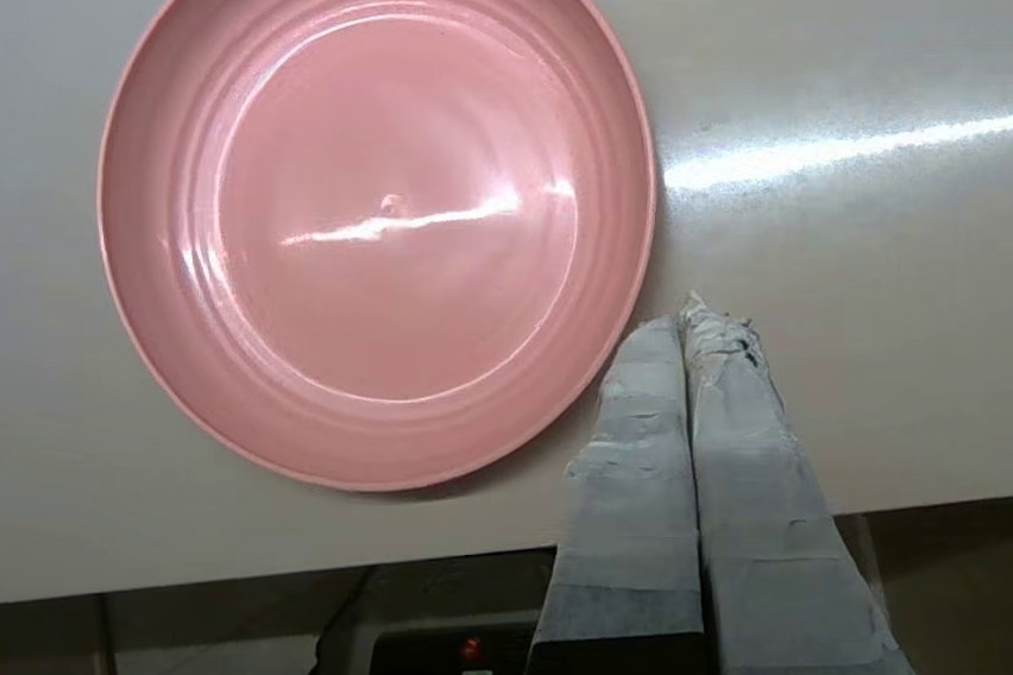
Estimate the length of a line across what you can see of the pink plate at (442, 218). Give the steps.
Actual size: about 19.3 cm
Edges: (100, 218), (653, 218)
Size in the image = 653 - 100 = 553 px
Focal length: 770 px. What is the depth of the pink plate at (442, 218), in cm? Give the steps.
Distance = focal length * actual size / size in the image = 770 * 19.3 / 553 = 26.9 cm
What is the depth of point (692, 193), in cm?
26.5
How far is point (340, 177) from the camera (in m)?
0.276
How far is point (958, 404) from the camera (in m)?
0.259
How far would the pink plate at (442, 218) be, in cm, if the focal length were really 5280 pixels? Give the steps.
Distance = focal length * actual size / size in the image = 5280 * 19.3 / 553 = 184.3 cm
